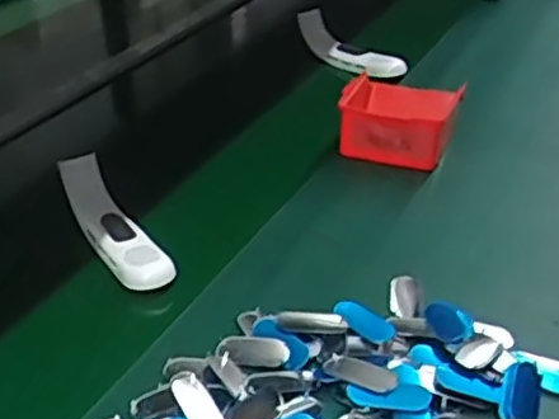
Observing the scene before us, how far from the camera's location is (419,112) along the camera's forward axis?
0.95 m

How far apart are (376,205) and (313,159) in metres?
0.09

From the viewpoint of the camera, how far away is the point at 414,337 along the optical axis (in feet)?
2.04

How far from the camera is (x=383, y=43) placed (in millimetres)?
1704

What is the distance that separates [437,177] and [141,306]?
0.36 metres

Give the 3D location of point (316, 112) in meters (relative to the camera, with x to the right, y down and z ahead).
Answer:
(0.040, -0.107, 0.867)

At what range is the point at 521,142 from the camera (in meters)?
0.96

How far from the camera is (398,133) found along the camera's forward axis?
844 mm

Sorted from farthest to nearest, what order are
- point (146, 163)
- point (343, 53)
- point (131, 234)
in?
point (146, 163) > point (343, 53) > point (131, 234)

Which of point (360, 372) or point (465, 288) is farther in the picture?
point (465, 288)

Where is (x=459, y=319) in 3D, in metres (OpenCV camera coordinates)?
(0.146, 0.090, 0.646)

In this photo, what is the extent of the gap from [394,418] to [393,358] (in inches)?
2.53

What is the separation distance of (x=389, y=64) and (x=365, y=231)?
0.34 meters

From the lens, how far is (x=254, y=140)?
88.7 cm

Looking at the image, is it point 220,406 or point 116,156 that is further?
point 116,156

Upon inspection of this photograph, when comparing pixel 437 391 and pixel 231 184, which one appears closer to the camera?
pixel 437 391

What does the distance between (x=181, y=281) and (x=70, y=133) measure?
4.143ft

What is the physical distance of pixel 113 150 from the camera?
187.1cm

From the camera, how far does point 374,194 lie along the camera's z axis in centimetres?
86.2

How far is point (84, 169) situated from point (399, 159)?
34.0 centimetres

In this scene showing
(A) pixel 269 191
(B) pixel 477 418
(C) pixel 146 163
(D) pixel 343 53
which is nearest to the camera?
(B) pixel 477 418

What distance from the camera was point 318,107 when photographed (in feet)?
2.84

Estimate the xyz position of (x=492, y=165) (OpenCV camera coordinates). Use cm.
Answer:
(24.2, -5.0, 91.8)
